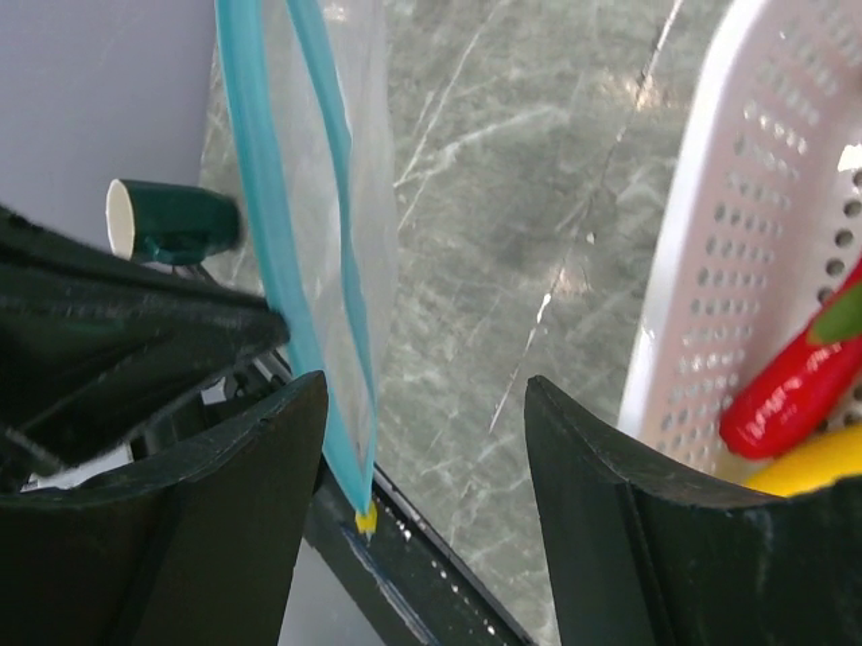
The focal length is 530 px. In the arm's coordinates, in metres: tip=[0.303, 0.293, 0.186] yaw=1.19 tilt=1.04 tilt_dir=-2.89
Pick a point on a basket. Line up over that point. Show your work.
Basket: pixel (761, 229)
Going straight down, the gripper lands at: (672, 331)
Offset right in the picture ~ 0.047 m
Offset up in the picture ~ 0.048 m
Picture right, in the arm's axes = (cos(yaw), sin(yaw)) = (cos(1.19), sin(1.19)) = (0.372, 0.928)
Picture up, in the arm's axes = (-sin(yaw), cos(yaw)) = (-0.928, 0.372)
Move = offset right * picture right + offset up * picture up = 0.047 * (0.372, 0.928) + 0.048 * (-0.928, 0.372) = (-0.027, 0.061) m
Goal = tip + move = (0.303, 0.293) + (-0.027, 0.061) = (0.276, 0.354) m
Length of the move = sqrt((-0.027)**2 + 0.061**2) = 0.067 m
Already lined up (within 0.02 m)? 0.067 >= 0.02, so no
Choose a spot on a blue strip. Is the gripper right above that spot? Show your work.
Blue strip: pixel (261, 131)
Going straight down, the gripper lands at: (672, 331)
Offset right in the picture ~ -0.035 m
Offset up in the picture ~ 0.071 m
Picture right, in the arm's axes = (cos(yaw), sin(yaw)) = (cos(1.19), sin(1.19)) = (0.372, 0.928)
Picture up, in the arm's axes = (-sin(yaw), cos(yaw)) = (-0.928, 0.372)
Move = offset right * picture right + offset up * picture up = -0.035 * (0.372, 0.928) + 0.071 * (-0.928, 0.372) = (-0.079, -0.006) m
Goal = tip + move = (0.303, 0.293) + (-0.079, -0.006) = (0.224, 0.287) m
Length of the move = sqrt((-0.079)**2 + (-0.006)**2) = 0.079 m
Lined up (within 0.02 m)? 0.079 >= 0.02, so no
